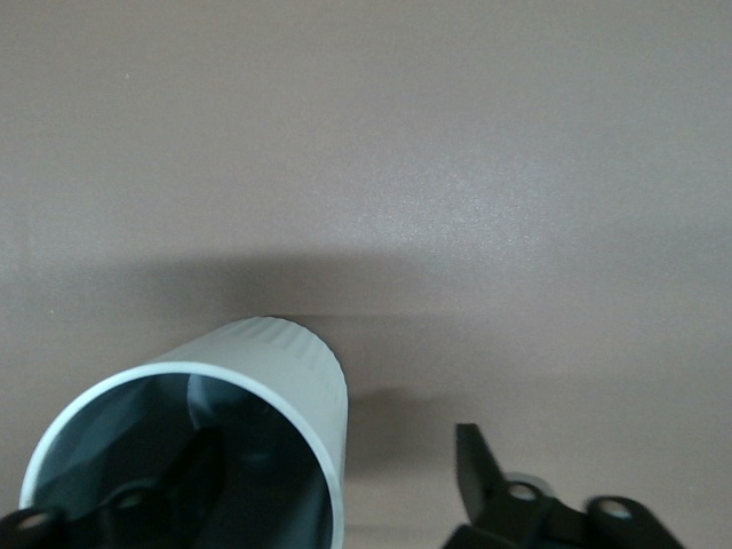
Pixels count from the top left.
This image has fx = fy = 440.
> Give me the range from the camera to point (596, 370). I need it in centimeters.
20.6
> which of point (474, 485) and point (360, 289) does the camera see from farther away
point (360, 289)
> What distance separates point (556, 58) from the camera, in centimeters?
19.8
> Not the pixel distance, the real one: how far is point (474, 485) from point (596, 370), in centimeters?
11.4
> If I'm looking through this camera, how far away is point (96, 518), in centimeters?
10.3
